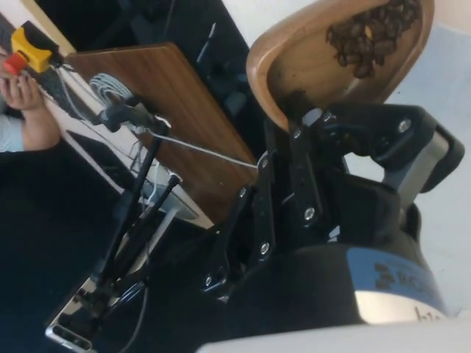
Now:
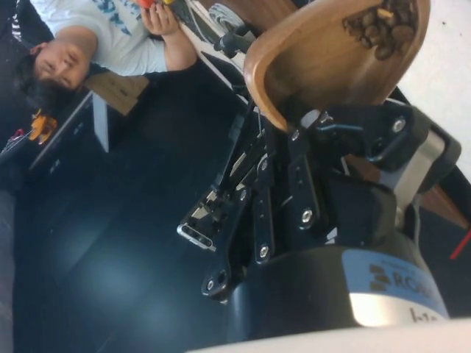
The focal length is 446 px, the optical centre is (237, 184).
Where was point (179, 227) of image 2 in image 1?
[49, 329]
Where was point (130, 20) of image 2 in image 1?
out of view
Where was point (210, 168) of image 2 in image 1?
[68, 260]
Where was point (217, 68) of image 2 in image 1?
[84, 149]
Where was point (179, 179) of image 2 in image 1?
[29, 276]
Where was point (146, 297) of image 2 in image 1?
out of view
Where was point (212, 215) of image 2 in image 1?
[90, 311]
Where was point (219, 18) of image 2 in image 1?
[103, 90]
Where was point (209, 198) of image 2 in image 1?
[87, 289]
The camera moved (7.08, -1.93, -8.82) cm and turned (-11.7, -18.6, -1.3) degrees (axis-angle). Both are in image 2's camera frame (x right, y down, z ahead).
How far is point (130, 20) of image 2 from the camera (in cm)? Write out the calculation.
Same point in image 1: out of view, so can't triangulate
Estimated depth ≈ 170.8 cm
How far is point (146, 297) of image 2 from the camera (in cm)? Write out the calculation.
Same point in image 1: out of view, so can't triangulate
Estimated depth ≈ 205.0 cm
